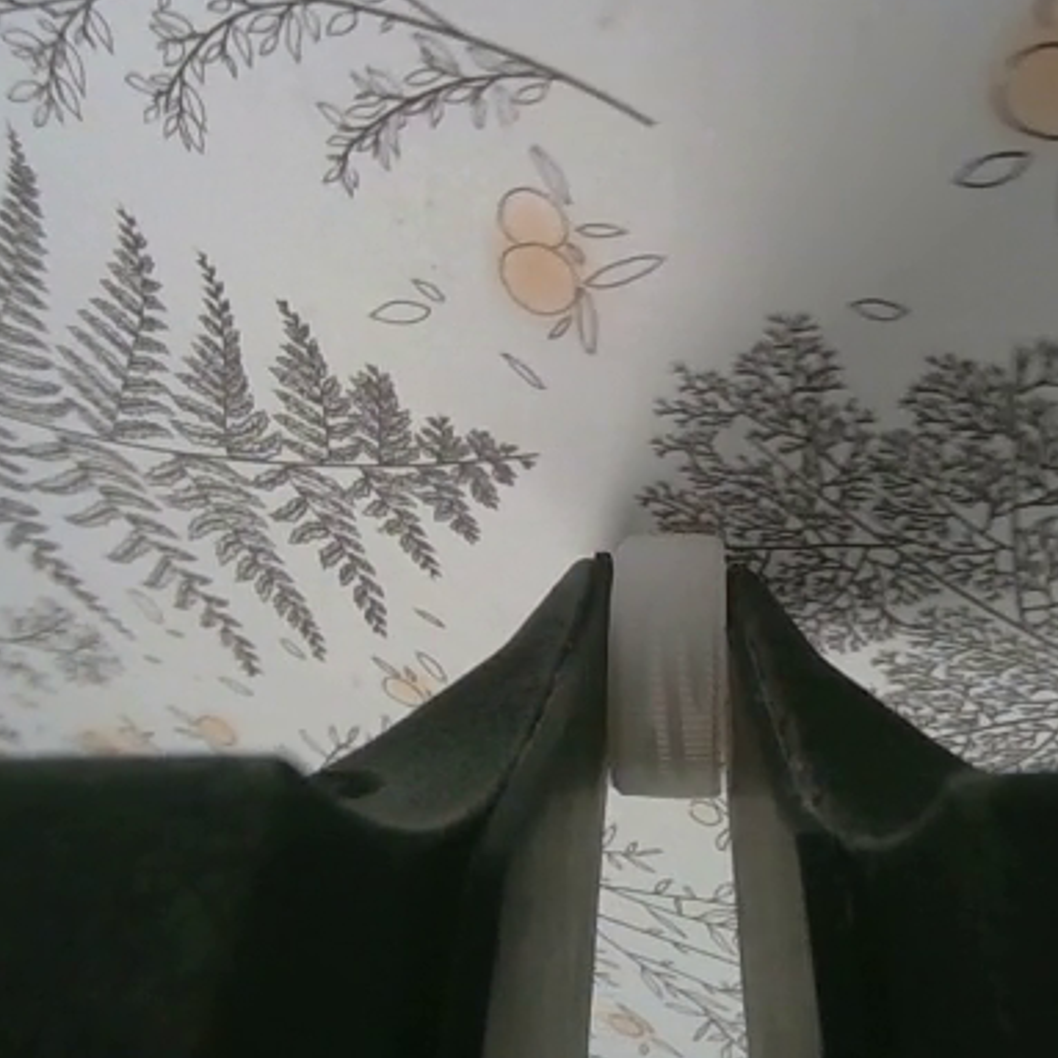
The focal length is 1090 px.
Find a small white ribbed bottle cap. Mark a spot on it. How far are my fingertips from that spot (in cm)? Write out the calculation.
Where the fingertips would meet: at (666, 588), depth ≈ 14.9 cm
Small white ribbed bottle cap: at (669, 669), depth ≈ 13.6 cm
Forward = object depth - fingertip depth = 13.6 - 14.9 = -1.3 cm
Right of the fingertips ≈ 0.1 cm
Down from the fingertips ≈ 0.8 cm
Distance = √(forward² + right² + down²) = √((-1.3)² + 0.1² + 0.8²) = 1.5 cm
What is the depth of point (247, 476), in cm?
17.1
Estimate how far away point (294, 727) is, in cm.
20.9
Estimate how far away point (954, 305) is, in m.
0.12
